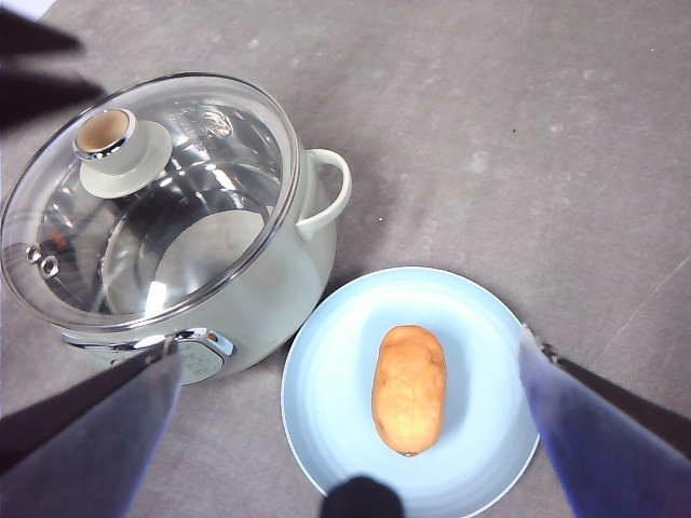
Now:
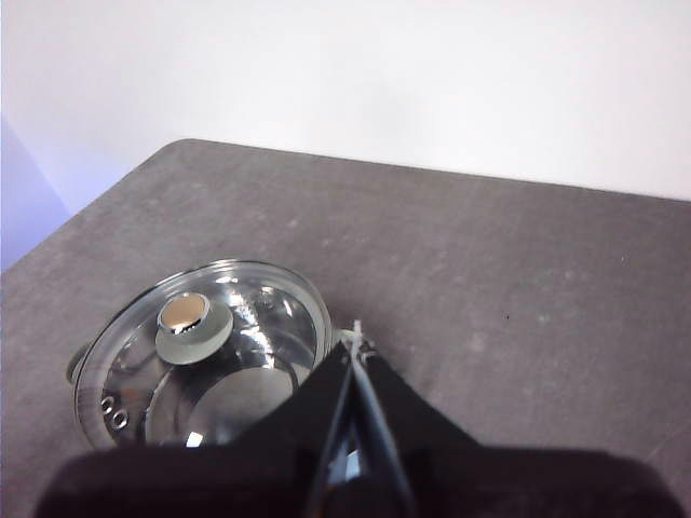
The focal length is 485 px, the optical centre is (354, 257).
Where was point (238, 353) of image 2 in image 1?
[198, 194]
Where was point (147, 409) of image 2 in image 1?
[102, 258]
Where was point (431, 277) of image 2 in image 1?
[422, 93]
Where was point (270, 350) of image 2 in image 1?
[236, 188]
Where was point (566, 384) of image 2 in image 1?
[580, 200]
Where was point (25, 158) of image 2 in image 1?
out of view
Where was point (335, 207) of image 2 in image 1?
[303, 19]
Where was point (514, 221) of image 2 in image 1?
[523, 16]
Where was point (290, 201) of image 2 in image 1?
[249, 16]
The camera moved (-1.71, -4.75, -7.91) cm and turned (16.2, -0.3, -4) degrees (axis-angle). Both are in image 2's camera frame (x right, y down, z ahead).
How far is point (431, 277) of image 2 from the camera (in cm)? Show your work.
Match in image 1: (422, 93)
Lens distortion: small
Without the rotation = (422, 93) rotated by (-16.2, 0.3, 4) degrees = (427, 241)
Shift in y = 241 - 277 = -36 px
Pixels from centre = 241 - 257 = -16 px
Depth = (focal length * move down - pixels from centre * move ahead) / shift = (485 * (-4.75) - (-16) * (-7.91)) / (-36) = (-2303.75 - 126.56) / (-36) = -2430.31 / (-36) = 67.5 cm
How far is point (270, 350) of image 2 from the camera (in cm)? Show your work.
Match in image 1: (236, 188)
Lens distortion: small
Without the rotation = (236, 188) rotated by (-16.2, 0.3, 4) degrees = (239, 318)
Shift in y = 318 - 350 = -32 px
Pixels from centre = 318 - 257 = 61 px
Depth = (focal length * move down - pixels from centre * move ahead) / shift = (485 * (-4.75) - 61 * (-7.91)) / (-32) = (-2303.75 - (-482.51)) / (-32) = -1821.24 / (-32) = 56.9 cm
